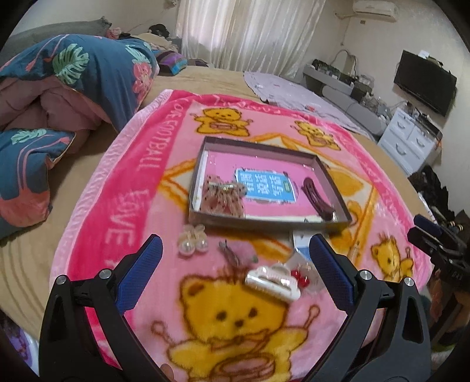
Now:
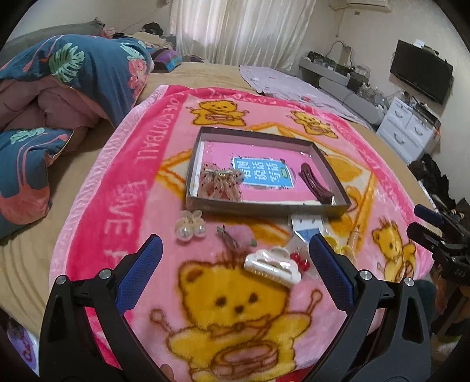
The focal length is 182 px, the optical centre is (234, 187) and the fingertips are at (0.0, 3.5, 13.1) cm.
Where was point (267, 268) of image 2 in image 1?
[268, 284]
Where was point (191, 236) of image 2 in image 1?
[194, 250]
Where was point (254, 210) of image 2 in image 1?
[256, 226]
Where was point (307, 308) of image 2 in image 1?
[304, 322]
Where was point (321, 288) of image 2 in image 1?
[319, 304]
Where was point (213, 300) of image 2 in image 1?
[214, 314]
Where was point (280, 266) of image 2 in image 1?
[280, 283]
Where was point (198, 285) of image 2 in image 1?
[199, 299]
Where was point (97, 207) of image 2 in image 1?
[98, 215]
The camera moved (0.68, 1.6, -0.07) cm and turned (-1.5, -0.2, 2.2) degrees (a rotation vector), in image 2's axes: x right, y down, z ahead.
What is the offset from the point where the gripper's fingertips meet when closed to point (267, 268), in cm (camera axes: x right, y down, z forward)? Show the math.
Same point in image 1: (268, 284)
Lens distortion: too large to triangulate
Depth ≈ 20.5 cm
Right of the camera ≈ 4.1 cm
Down from the camera ≈ 9.9 cm
From the fingertips = (right, down, depth) - fingertips = (4.1, 9.9, 20.5) - (0.0, 3.5, 13.1) = (4.1, 6.4, 7.4) cm
Between the fingers? no
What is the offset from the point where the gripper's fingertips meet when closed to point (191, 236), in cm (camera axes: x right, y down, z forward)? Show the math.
Same point in image 1: (194, 250)
Lens distortion: too large to triangulate
Depth ≈ 23.9 cm
Right of the camera ≈ -5.8 cm
Down from the camera ≈ 6.7 cm
From the fingertips = (right, down, depth) - fingertips = (-5.8, 6.7, 23.9) - (0.0, 3.5, 13.1) = (-5.8, 3.2, 10.8) cm
Between the fingers? no
